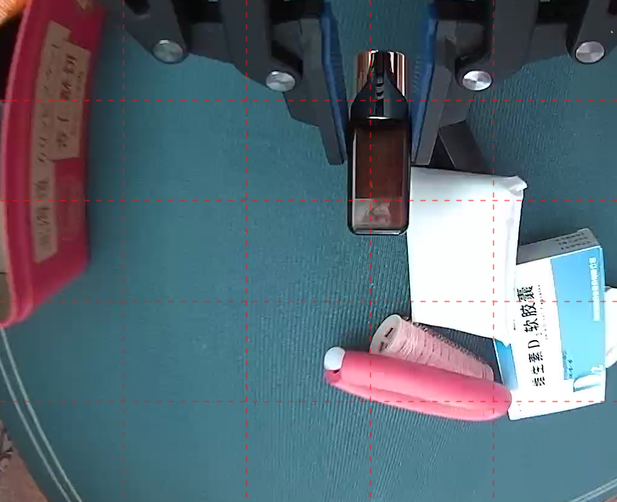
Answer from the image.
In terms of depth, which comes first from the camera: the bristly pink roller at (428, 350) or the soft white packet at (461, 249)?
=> The soft white packet.
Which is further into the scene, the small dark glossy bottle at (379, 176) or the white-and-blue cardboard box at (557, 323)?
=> The white-and-blue cardboard box.
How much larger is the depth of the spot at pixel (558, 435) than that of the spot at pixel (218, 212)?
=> Approx. 6.8 cm.
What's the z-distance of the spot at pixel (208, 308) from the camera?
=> Approx. 18.2 cm.
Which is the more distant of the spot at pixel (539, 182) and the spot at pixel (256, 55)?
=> The spot at pixel (539, 182).
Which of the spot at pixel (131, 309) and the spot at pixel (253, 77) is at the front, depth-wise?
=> The spot at pixel (253, 77).
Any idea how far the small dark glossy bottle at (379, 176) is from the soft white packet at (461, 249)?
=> Approx. 5.5 cm.
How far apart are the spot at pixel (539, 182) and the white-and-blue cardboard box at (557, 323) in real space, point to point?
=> Approx. 7.8 cm.
